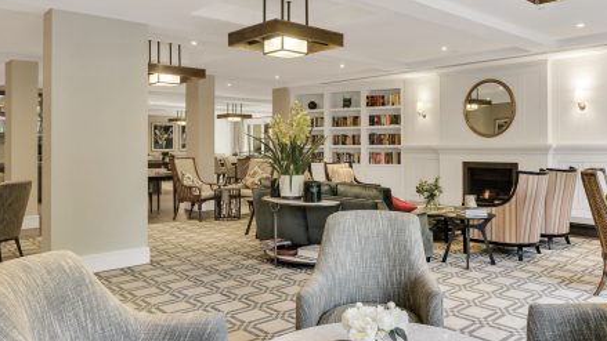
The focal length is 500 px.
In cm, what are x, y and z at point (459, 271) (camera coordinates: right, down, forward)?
(161, 103, 502)

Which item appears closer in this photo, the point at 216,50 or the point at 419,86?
the point at 216,50

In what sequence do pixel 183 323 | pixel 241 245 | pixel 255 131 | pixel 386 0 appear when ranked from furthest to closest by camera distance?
1. pixel 255 131
2. pixel 241 245
3. pixel 386 0
4. pixel 183 323

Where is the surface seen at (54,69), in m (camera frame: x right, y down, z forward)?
(-2.40, -1.00, 5.26)

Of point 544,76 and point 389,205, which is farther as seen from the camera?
point 544,76

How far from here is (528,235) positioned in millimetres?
5326

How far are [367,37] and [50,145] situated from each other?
403cm

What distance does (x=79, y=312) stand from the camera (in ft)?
6.40

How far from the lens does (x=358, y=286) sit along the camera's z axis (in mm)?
2567

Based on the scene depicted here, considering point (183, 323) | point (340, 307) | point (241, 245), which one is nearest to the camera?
point (183, 323)

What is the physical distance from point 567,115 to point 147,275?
6.19 m

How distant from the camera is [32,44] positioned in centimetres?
743

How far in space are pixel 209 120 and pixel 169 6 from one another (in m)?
4.90

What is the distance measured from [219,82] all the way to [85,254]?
680cm

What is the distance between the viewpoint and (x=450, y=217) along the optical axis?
530cm

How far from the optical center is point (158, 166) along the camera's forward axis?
13.8 meters

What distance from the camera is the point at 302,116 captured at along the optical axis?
16.6ft

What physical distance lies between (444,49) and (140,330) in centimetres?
662

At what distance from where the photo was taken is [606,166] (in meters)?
6.77

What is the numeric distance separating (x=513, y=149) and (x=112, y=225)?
588cm

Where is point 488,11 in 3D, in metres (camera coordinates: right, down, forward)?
(2.05, -1.76, 5.25)

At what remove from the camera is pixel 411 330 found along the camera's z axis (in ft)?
6.48

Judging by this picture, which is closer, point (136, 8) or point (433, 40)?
point (136, 8)
